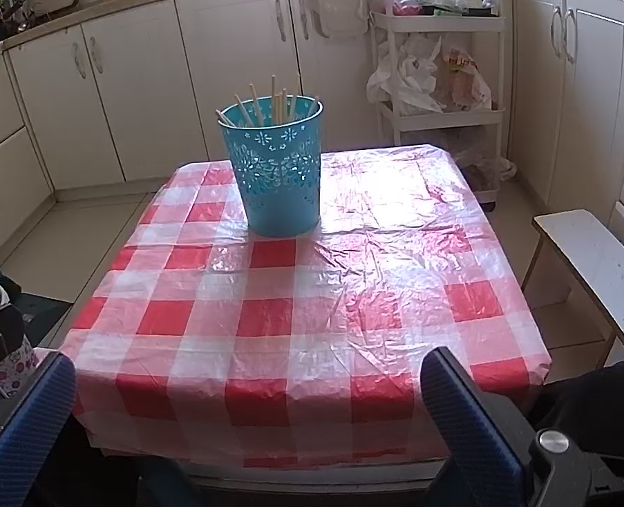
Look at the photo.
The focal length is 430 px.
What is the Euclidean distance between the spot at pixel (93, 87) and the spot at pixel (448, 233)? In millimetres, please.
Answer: About 1385 mm.
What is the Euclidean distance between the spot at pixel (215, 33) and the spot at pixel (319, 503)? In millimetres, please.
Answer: About 1335 mm.
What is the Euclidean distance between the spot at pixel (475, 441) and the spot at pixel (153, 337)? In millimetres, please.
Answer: About 387 mm.
